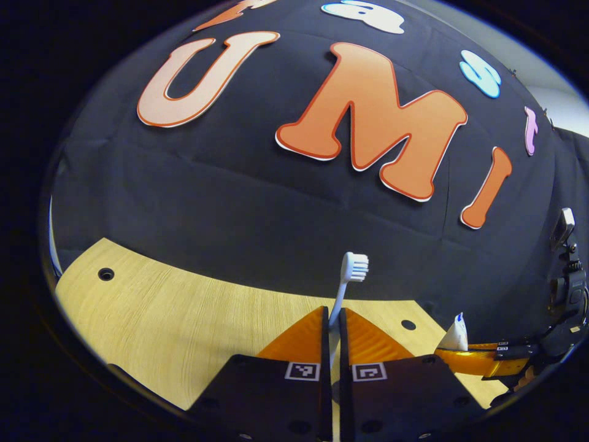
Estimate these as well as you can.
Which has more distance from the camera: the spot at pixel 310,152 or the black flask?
Not in frame

Depth reading at the spot at pixel 298,253 in mm?
471

How far apart are the spot at pixel 235,110 and the spot at pixel 280,125 in real space, point to point in mm?
104

Distance of the brush from camera < 300 mm?
Yes

